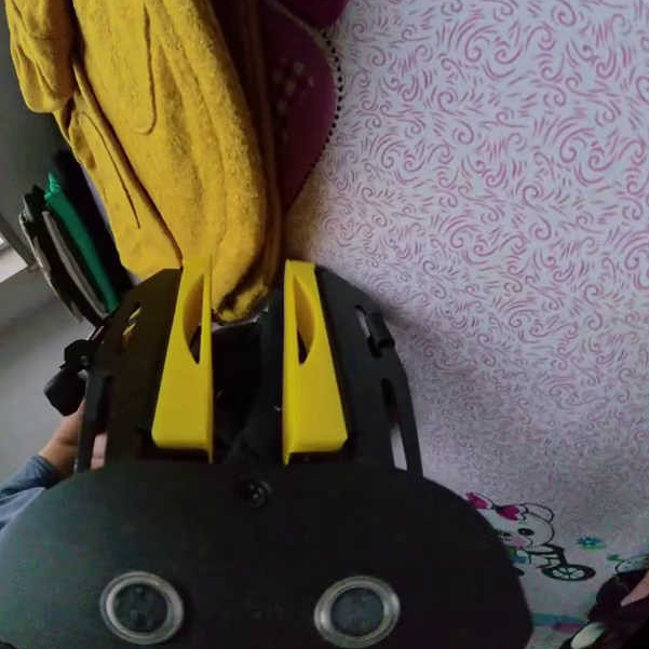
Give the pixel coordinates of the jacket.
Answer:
(164, 54)

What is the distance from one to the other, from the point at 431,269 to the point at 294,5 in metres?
0.112

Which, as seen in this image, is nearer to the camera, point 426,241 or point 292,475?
point 292,475

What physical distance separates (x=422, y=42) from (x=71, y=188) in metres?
0.918

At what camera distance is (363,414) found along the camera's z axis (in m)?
0.076

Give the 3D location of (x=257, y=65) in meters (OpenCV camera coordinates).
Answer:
(-0.022, -0.101, 0.088)

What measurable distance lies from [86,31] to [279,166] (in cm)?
25.1

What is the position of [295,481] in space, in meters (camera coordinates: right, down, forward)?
(-0.004, 0.030, 0.054)

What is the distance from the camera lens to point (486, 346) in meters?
0.117

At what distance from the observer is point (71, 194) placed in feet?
1.884

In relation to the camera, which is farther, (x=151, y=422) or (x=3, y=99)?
(x=3, y=99)

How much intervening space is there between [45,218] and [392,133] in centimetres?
90.0

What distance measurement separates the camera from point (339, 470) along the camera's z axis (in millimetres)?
58

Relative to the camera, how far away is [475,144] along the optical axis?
0.074 meters

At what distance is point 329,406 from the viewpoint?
0.075m

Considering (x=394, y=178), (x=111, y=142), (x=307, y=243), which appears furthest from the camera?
(x=111, y=142)

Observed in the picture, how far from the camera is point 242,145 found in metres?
0.102

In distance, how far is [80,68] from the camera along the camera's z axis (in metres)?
0.165
